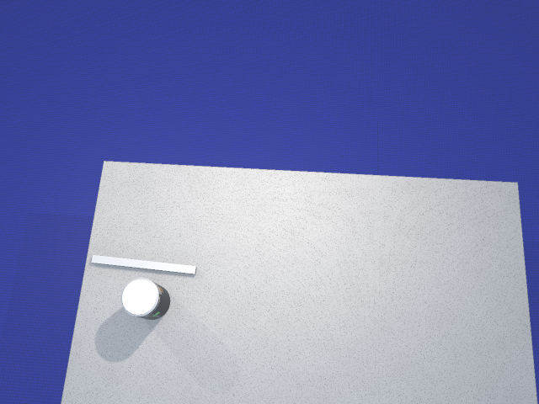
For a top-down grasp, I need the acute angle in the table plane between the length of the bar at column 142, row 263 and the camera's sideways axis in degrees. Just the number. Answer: 6
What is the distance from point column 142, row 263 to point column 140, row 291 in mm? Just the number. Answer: 123
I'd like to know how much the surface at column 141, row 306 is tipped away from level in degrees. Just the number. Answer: 0
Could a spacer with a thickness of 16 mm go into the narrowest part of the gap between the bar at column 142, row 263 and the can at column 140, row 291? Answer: Yes.
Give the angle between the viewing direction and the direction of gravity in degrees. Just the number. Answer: 17
